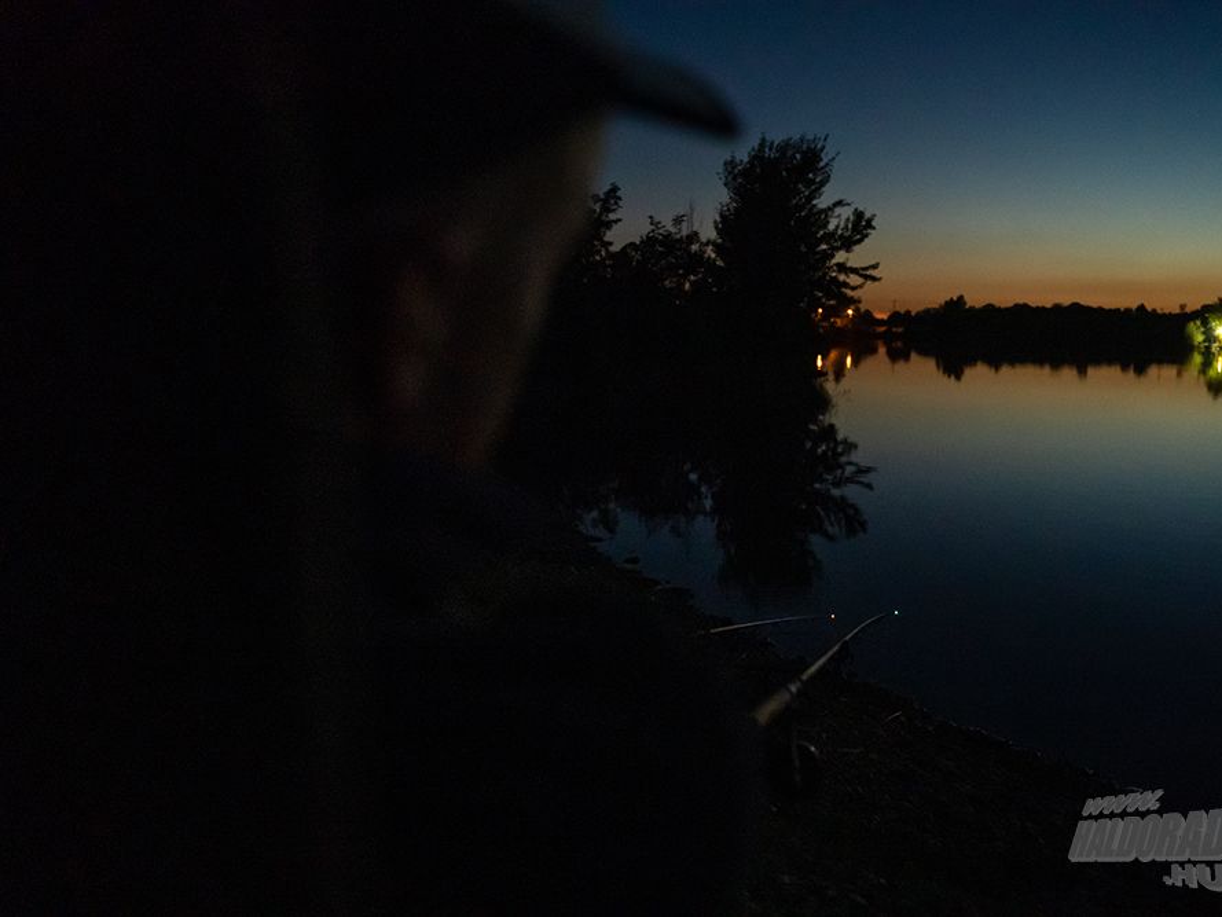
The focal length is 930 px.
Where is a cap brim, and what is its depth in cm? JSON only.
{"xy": [670, 92], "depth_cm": 41.8}
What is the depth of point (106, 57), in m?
0.339
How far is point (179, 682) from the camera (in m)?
0.351
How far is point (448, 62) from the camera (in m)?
0.380
